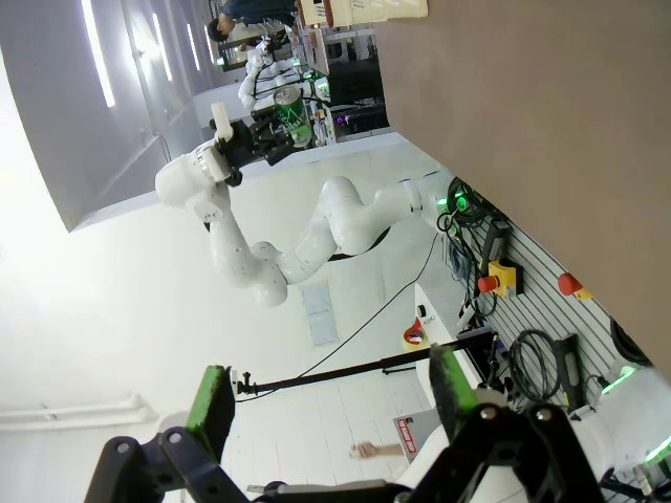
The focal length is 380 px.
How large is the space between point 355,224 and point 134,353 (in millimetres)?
2397

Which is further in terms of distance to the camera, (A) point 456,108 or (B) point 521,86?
(A) point 456,108

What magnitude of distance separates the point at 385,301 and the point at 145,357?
189.3 centimetres

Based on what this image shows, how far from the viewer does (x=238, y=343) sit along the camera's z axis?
2648 mm

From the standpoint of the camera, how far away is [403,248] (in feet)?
8.108

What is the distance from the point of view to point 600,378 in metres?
0.528

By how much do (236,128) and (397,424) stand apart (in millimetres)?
1125

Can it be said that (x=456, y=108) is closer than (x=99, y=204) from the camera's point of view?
Yes

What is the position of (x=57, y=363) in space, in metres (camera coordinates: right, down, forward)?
(-2.376, 0.893, 2.506)

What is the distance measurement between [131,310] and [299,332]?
1.221 m

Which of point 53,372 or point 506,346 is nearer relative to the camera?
point 506,346

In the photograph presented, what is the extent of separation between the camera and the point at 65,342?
2408 mm

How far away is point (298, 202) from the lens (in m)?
2.129

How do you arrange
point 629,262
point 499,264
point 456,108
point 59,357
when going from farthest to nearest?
1. point 59,357
2. point 499,264
3. point 456,108
4. point 629,262

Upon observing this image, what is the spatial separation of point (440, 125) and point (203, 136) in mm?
6724

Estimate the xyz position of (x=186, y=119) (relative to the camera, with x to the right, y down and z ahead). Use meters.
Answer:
(-2.449, -2.274, 5.570)

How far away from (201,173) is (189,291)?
1814 mm

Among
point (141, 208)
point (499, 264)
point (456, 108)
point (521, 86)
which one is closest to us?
point (521, 86)

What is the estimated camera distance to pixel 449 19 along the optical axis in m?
0.569

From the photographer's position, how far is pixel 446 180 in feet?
3.353

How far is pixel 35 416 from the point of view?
9.265 ft

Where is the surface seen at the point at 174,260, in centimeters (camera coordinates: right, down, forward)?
(-100.5, 1.2, 221.3)

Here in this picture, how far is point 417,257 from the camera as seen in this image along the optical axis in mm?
2542
